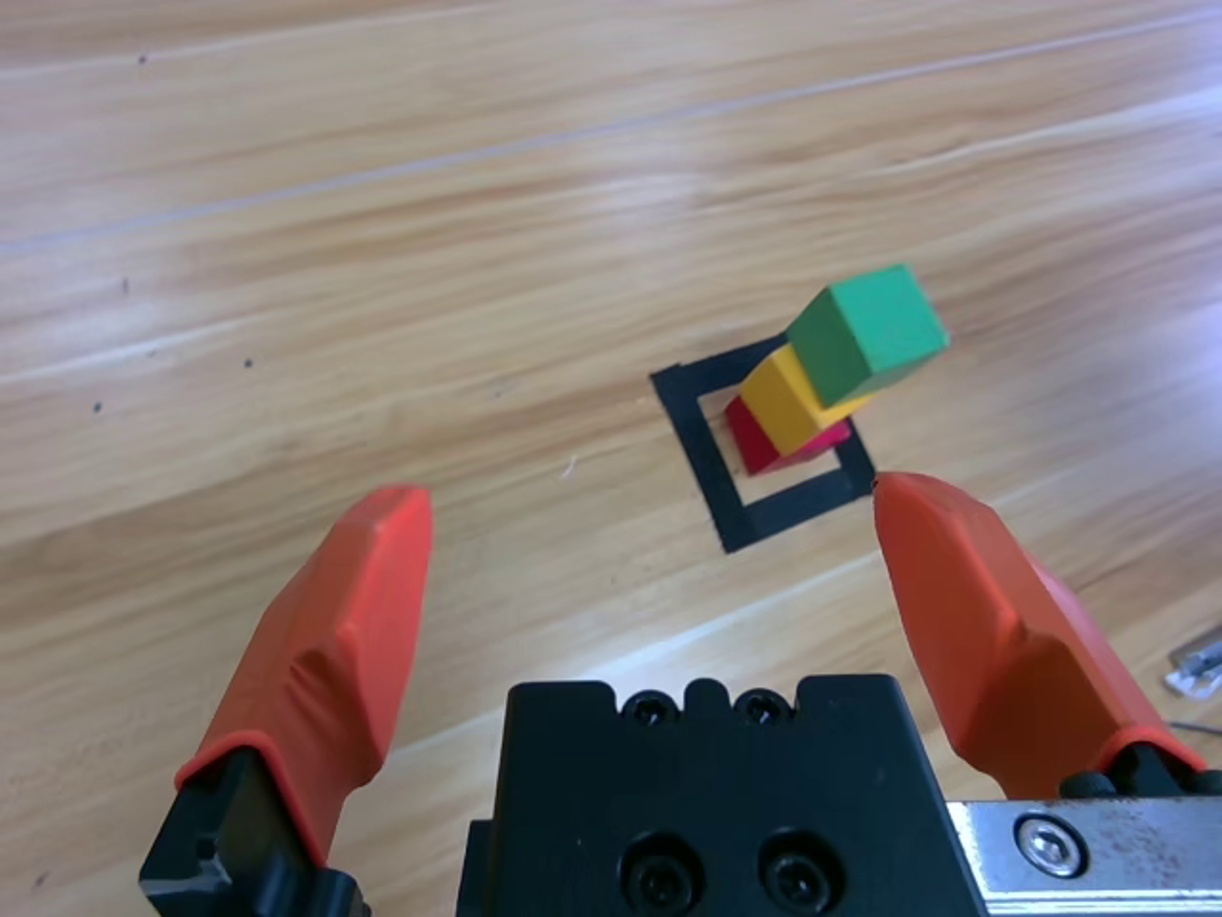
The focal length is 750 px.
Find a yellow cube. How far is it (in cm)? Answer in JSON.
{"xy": [778, 392], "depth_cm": 33.6}
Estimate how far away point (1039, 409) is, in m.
0.45
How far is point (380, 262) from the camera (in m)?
0.39
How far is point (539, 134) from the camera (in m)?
0.43
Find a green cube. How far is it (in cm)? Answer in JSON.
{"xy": [871, 325], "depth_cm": 29.6}
